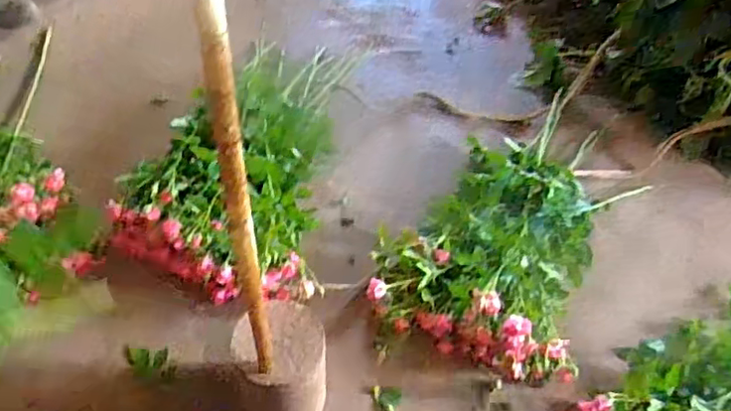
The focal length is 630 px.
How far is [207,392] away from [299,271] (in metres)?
0.233

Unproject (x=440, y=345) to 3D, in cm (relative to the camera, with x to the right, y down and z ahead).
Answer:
(12.0, 22.5, 101.6)

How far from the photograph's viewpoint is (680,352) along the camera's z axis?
3.261 feet

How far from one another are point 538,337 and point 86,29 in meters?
1.478

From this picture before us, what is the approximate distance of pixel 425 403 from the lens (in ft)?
3.255

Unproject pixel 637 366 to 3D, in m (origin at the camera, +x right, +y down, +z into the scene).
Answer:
(0.426, 0.253, 0.999)

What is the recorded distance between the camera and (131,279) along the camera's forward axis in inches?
41.32

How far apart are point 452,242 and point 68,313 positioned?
65.8cm

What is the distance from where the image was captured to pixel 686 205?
1287 millimetres

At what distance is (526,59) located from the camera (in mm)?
1588

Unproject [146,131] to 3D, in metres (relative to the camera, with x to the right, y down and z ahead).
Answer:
(-0.644, -0.218, 1.840)

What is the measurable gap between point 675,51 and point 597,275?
593 mm

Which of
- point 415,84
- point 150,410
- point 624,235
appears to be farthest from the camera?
point 415,84

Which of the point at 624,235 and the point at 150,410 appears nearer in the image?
the point at 150,410

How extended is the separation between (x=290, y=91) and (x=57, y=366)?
744 millimetres

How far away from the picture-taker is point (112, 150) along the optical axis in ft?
5.922

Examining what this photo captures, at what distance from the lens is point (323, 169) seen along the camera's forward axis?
1.298 m

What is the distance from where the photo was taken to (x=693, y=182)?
131.5cm

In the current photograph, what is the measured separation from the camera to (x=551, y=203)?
118.5cm

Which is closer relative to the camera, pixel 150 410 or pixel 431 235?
pixel 150 410

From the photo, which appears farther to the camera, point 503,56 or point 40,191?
point 503,56

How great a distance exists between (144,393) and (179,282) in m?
0.185

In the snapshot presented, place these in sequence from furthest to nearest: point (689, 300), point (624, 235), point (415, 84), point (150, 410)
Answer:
point (415, 84), point (624, 235), point (689, 300), point (150, 410)
